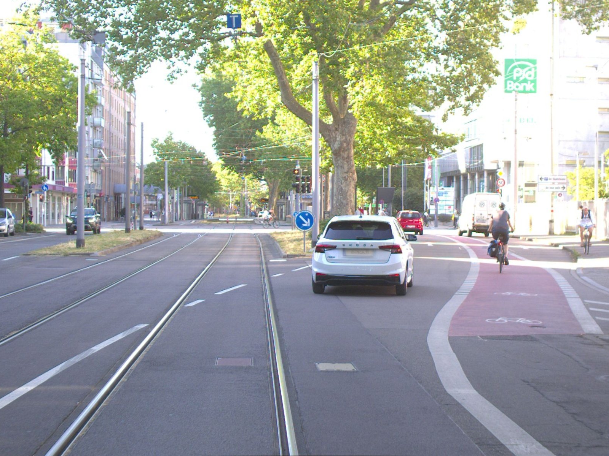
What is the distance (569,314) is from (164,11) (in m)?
33.5

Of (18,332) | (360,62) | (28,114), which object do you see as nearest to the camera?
(18,332)

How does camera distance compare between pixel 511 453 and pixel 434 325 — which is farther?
pixel 434 325

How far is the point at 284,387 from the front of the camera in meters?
11.4

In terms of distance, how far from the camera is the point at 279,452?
8331mm

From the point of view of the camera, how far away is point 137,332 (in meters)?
16.0

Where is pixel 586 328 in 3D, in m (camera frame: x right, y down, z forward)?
(3.87, 1.38, 17.93)

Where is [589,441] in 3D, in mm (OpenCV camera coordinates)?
(1960, 1461, 8977)

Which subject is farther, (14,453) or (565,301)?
(565,301)

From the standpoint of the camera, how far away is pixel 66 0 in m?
53.7

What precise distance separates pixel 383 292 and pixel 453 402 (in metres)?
13.5

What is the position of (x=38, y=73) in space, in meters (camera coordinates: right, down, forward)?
(-16.10, -9.32, 78.85)

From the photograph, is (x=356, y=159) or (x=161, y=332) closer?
(x=161, y=332)

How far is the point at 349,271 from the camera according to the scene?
22.7m

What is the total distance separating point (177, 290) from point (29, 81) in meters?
57.7

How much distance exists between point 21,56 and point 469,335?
6454 cm

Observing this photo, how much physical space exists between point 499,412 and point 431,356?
3755 mm

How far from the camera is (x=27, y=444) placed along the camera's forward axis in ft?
27.7

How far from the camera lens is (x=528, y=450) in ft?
27.8

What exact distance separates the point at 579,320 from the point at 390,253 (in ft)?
14.7

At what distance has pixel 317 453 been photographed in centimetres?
827

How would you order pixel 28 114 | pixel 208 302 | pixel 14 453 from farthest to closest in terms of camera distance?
pixel 28 114, pixel 208 302, pixel 14 453

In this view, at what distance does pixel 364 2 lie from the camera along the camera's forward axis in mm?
57025
